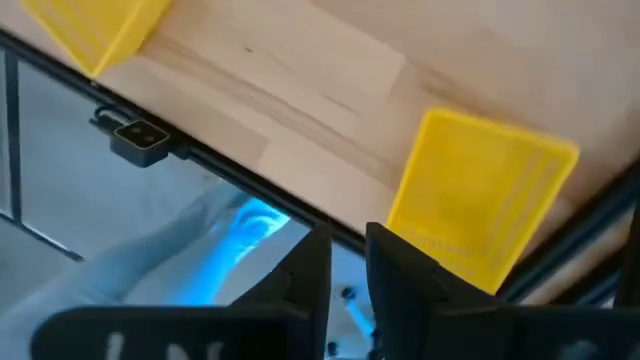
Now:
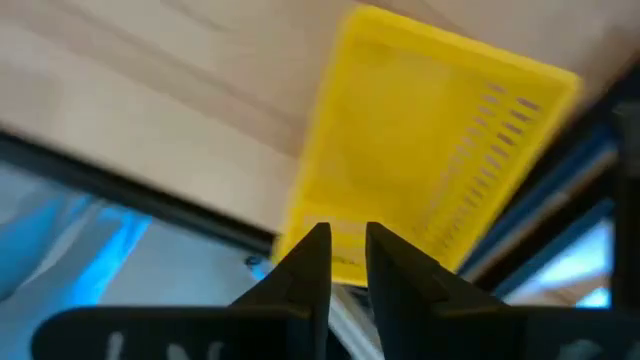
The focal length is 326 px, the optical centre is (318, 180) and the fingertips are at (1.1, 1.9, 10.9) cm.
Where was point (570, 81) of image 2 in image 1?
[574, 151]
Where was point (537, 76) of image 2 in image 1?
[549, 147]
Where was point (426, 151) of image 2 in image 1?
[490, 193]
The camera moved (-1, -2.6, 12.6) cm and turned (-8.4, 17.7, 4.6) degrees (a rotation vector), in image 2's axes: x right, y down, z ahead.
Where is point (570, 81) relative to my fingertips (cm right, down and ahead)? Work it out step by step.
Match in image 1: (574, 151)
Lens distortion: small
Corrected for the turn = (574, 151) rotated by (8.4, -17.7, -4.6) degrees = (439, 96)
Disparity in x = 439 - 570 = -131 px
Pixels from centre = 439 - 318 = 121 px
Depth = (focal length * move right - pixels from centre * move ahead) / disparity = (326 * (-1) - 121 * 12.6) / (-131) = (-326 - 1524.6) / (-131) = -1850.6 / (-131) = 14.1 cm
Right of the camera ~ 11.1 cm
Down from the camera ~ -4.3 cm
Offset = (right, down, depth) - fingertips = (11.1, -4.3, 14.1) - (1.1, 1.9, 10.9) = (10.0, -6.2, 3.2) cm
If I closed now, would that point be between the fingertips? no
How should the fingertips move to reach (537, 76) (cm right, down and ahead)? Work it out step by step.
Match in image 1: (549, 147)
Lens distortion: small
Corrected for the turn = (549, 147) rotated by (8.4, -17.7, -4.6) degrees = (421, 93)
Disparity in x = 421 - 537 = -116 px
Pixels from centre = 421 - 318 = 103 px
Depth = (focal length * move right - pixels from centre * move ahead) / disparity = (326 * (-1) - 103 * 12.6) / (-116) = (-326 - 1297.8) / (-116) = -1623.8 / (-116) = 14.0 cm
Right of the camera ~ 9.5 cm
Down from the camera ~ -4.6 cm
Offset = (right, down, depth) - fingertips = (9.5, -4.6, 14.0) - (1.1, 1.9, 10.9) = (8.4, -6.5, 3.1) cm
If I closed now, would that point be between the fingertips? no
